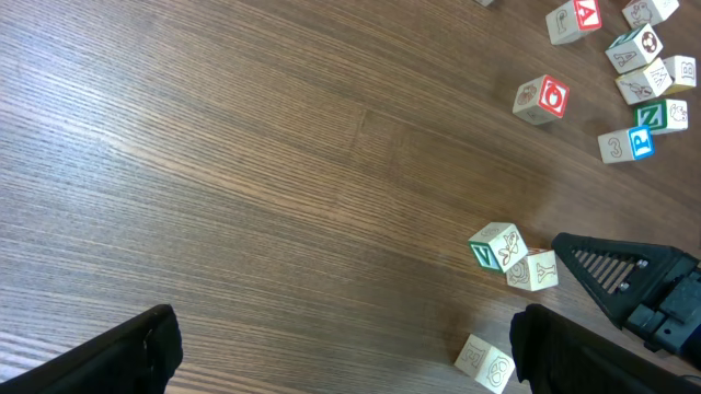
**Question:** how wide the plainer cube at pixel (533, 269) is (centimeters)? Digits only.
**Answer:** 3.1

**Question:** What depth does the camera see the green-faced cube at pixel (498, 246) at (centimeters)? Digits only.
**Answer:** 28.4

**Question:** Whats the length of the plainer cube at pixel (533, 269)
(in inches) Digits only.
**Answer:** 1.7

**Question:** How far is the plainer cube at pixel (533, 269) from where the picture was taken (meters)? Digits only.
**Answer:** 0.293

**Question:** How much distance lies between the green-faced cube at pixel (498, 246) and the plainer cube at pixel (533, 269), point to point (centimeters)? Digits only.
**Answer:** 4.0

